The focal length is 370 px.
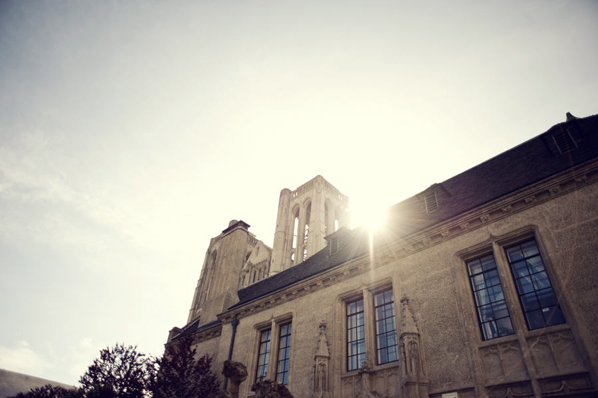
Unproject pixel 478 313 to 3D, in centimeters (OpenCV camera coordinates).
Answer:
(512, 327, 1052)

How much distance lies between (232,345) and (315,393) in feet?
20.8

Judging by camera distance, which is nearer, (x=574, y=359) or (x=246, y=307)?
(x=574, y=359)

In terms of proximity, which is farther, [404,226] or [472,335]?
[404,226]

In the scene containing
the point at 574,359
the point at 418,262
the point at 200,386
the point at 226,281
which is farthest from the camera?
the point at 226,281

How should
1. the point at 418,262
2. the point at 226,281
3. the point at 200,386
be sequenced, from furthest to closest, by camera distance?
the point at 226,281 > the point at 200,386 > the point at 418,262

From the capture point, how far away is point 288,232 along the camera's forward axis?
62.1 m

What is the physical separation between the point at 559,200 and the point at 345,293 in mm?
7637

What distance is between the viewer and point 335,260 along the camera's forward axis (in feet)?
53.7

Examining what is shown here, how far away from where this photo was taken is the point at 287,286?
54.2ft

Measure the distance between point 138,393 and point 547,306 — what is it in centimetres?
1758

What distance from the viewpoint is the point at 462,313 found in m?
10.5

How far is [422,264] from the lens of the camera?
40.5 ft

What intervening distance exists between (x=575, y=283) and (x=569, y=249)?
929mm

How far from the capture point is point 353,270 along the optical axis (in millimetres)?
14352

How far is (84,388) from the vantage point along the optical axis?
20.3 meters

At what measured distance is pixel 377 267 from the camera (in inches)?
538

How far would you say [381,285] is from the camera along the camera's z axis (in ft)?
43.7

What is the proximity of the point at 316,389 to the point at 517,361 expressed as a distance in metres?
6.39

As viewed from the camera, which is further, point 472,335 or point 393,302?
point 393,302

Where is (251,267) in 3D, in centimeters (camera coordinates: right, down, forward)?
(-804, 1159, 6256)

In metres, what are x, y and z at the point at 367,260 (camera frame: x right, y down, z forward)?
(2.59, 2.30, 13.92)

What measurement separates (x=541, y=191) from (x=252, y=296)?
1435 centimetres
